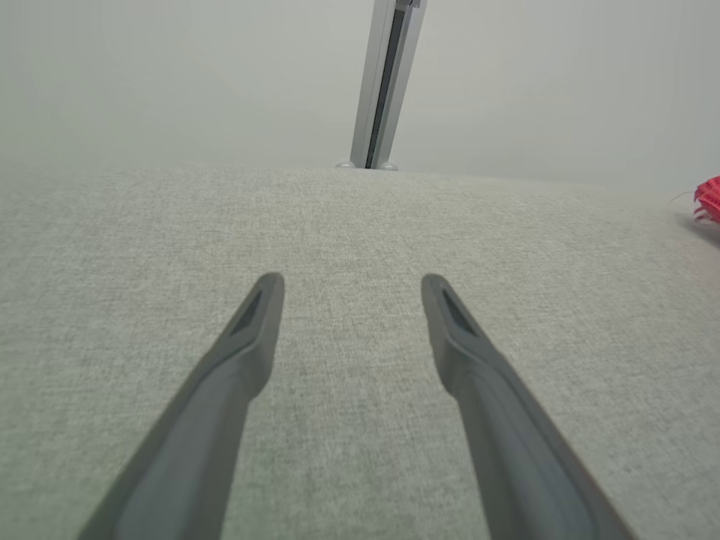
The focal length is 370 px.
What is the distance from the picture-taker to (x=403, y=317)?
6.50 inches

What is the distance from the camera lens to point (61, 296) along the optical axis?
0.490 feet

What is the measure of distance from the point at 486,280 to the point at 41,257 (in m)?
0.216

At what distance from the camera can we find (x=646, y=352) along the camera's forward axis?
171mm

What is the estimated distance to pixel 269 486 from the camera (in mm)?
106

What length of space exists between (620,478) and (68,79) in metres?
0.633

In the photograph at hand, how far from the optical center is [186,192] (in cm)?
23.6

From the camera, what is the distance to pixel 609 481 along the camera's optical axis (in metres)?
0.121

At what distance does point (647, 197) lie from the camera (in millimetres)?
351

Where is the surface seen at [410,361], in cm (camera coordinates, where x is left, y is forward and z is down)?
(-2.1, 14.7, 3.6)

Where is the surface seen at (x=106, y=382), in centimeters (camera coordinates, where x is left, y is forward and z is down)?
(8.5, 12.4, 3.8)

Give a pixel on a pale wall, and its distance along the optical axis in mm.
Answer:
[111,74], 449 mm

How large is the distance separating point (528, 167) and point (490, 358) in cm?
71.8

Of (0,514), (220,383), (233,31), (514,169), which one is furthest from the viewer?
(514,169)

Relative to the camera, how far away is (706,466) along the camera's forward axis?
0.426 ft

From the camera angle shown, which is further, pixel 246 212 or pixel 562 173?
pixel 562 173

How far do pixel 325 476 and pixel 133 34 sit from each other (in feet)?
1.772

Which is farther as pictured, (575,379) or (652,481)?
(575,379)

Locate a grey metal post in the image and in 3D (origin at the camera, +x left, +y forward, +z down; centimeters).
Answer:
(384, 82), at (-3.9, 55.9, -29.4)
